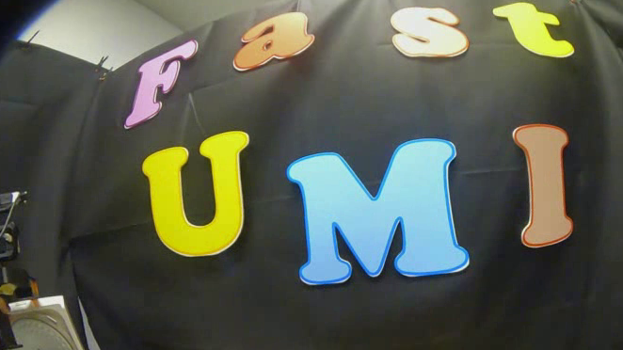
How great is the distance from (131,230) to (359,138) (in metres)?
0.662

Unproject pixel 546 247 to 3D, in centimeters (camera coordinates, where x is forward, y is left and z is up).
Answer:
(46.9, -48.0, -14.8)

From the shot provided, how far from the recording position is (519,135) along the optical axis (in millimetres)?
535

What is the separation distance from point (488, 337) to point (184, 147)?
2.940 ft

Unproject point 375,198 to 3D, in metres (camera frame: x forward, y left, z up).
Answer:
(0.592, -0.126, -0.053)

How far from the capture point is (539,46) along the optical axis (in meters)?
0.570

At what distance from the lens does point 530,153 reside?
52.0cm

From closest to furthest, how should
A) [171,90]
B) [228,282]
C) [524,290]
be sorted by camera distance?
[524,290] < [228,282] < [171,90]

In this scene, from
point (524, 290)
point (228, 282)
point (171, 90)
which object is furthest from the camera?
point (171, 90)

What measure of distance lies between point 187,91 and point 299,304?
714 mm

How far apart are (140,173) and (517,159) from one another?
0.932m

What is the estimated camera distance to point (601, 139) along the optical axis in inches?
18.42

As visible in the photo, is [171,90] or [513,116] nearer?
[513,116]

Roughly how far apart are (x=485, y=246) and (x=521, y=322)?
0.217m

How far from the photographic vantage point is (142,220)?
73.8cm

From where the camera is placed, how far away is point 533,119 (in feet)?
1.755

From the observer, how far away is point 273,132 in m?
0.698

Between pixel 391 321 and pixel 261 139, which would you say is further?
pixel 261 139

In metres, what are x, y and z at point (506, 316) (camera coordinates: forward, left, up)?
(0.461, -0.397, -0.320)

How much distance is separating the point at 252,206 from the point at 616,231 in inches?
33.21

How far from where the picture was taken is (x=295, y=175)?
0.652 meters

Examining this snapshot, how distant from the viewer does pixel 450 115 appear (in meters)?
0.593
